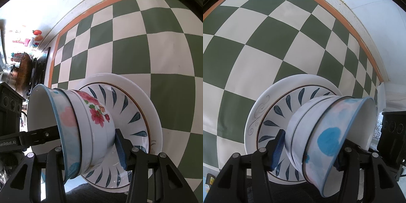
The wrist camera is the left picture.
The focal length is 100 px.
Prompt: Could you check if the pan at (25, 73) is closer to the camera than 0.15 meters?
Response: No

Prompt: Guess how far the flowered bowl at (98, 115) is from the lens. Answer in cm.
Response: From the lens, the flowered bowl at (98, 115) is about 9.3 centimeters away.

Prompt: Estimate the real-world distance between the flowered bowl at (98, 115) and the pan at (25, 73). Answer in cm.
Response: The distance separating the flowered bowl at (98, 115) and the pan at (25, 73) is roughly 49.7 centimeters.

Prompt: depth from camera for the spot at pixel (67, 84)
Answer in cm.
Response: In camera coordinates, the spot at pixel (67, 84) has a depth of 27.0 centimeters.

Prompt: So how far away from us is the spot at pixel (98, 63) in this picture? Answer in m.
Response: The distance between the lens and the spot at pixel (98, 63) is 0.194 meters.

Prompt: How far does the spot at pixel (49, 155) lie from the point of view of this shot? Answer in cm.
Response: The spot at pixel (49, 155) sits 6.5 centimeters from the camera.

